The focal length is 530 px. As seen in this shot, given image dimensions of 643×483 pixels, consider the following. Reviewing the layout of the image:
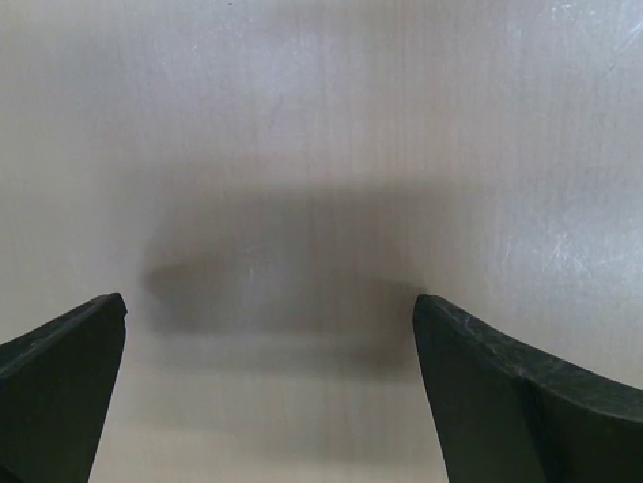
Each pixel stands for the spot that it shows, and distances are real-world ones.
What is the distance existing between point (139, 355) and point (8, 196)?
0.064m

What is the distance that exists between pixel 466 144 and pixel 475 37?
26mm

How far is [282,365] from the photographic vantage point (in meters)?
0.165

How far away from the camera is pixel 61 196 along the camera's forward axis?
155 mm

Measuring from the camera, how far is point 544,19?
0.130m

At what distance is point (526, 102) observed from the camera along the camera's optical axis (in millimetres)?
135

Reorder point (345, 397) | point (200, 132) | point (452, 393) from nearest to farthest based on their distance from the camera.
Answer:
point (452, 393), point (200, 132), point (345, 397)

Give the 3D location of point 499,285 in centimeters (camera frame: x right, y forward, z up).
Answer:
(4.9, 15.0, -1.2)

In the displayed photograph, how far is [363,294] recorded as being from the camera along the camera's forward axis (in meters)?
0.155

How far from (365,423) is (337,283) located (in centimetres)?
4.8

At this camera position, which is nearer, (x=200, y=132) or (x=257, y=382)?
(x=200, y=132)

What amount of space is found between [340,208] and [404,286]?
2.9cm

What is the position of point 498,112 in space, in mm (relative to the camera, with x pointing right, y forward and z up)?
(44, 137, 32)

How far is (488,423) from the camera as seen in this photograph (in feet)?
0.327

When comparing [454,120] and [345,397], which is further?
[345,397]

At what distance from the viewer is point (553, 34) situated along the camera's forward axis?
130mm

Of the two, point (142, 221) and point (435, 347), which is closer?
point (435, 347)

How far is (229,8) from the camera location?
0.135 meters

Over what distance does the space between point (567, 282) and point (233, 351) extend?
0.099 m

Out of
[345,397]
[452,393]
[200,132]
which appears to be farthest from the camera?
[345,397]

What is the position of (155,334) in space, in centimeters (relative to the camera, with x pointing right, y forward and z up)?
(-5.3, 16.6, -3.0)

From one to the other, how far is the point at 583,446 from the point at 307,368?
10.4cm

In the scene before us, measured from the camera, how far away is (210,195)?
0.495 ft
